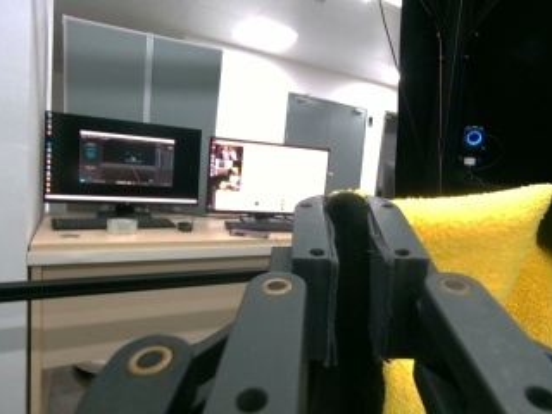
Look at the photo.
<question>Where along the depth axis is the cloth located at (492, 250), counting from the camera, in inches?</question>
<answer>5.6 in</answer>
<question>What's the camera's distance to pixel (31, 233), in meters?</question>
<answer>1.247 m</answer>
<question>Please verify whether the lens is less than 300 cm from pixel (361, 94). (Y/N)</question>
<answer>N</answer>
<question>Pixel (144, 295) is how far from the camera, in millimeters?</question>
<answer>1379 mm</answer>
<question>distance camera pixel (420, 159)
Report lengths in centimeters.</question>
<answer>143.3 cm</answer>
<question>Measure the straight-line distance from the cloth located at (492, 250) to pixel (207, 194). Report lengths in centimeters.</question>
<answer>169.6 cm</answer>
